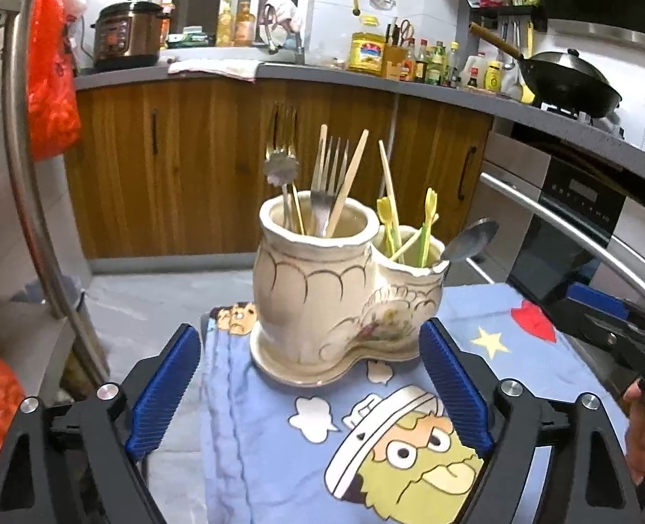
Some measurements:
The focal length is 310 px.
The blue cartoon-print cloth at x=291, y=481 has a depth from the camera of 19 cm.
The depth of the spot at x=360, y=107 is 100 cm.
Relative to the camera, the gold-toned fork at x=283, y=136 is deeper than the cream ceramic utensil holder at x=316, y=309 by 78 cm.
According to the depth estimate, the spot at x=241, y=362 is 27 cm from the camera.
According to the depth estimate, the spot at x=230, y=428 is 22 cm from the camera.
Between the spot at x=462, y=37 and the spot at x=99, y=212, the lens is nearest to the spot at x=99, y=212.
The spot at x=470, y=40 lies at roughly 112 cm from the camera.
